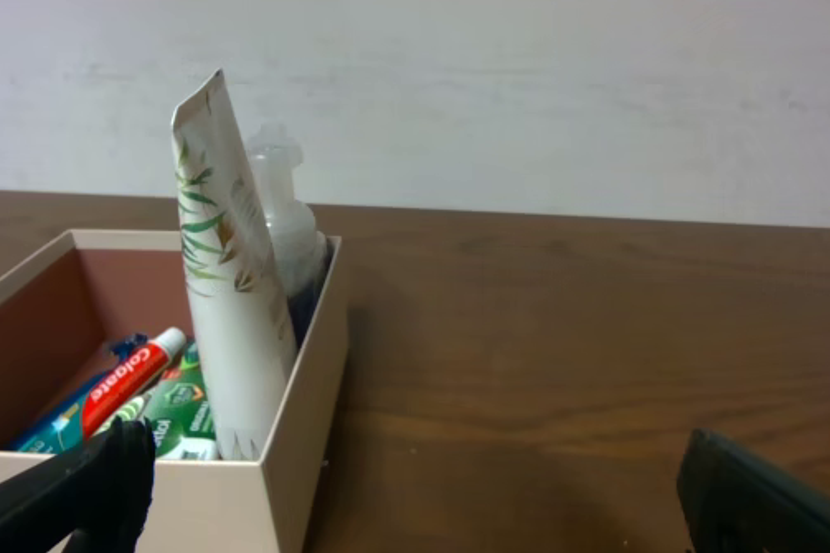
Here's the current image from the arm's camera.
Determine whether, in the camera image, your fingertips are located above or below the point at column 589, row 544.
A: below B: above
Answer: B
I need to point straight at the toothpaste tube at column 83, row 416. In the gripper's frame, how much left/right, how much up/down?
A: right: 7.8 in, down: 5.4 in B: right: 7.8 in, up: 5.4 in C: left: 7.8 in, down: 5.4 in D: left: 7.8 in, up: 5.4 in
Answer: C
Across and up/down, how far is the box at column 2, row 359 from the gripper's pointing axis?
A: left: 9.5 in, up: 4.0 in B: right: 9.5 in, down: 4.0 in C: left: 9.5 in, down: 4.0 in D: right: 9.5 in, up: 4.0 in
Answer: C
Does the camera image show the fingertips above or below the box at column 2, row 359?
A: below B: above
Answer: A
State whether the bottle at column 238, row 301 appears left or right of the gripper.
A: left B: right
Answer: A
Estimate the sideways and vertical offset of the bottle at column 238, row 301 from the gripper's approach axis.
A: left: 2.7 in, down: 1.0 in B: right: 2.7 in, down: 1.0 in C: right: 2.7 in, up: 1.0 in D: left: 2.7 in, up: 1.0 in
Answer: A
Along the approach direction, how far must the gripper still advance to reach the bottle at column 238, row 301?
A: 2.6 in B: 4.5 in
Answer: B
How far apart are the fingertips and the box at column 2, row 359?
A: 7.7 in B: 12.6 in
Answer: B
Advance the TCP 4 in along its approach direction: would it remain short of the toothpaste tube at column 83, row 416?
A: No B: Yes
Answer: B
